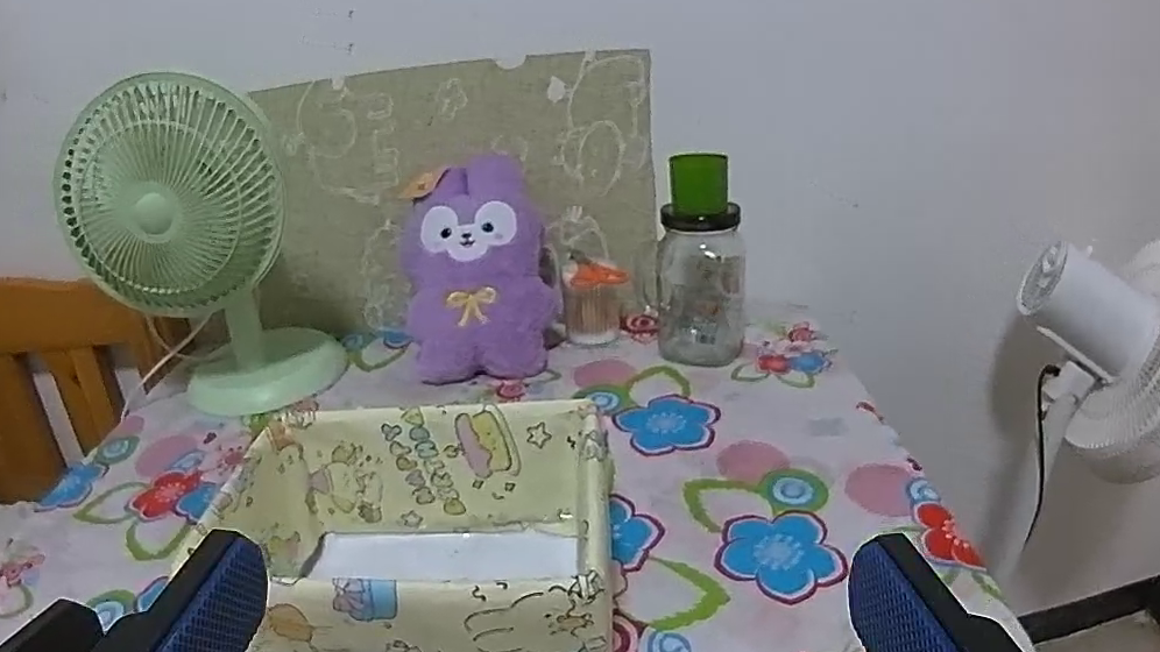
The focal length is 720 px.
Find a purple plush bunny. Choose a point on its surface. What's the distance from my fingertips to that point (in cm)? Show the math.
Where the fingertips would meet: at (561, 533), depth ≈ 12.9 cm
Purple plush bunny: at (480, 312), depth ≈ 64.1 cm
Forward = object depth − fingertip depth = 64.1 − 12.9 = 51.2 cm
Right of the fingertips ≈ -6.9 cm
Down from the fingertips ≈ -5.7 cm
Straight-line distance = √(forward² + right² + down²) = √(51.2² + (-6.9)² + (-5.7)²) = 52.0 cm
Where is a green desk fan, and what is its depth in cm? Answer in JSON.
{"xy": [169, 186], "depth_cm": 50.4}
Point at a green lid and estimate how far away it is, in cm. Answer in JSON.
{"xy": [700, 176], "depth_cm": 59.3}
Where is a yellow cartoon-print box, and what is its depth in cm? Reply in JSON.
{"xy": [429, 538], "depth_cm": 43.0}
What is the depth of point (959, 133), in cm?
69.3
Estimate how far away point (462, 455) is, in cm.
41.3
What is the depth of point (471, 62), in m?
0.687
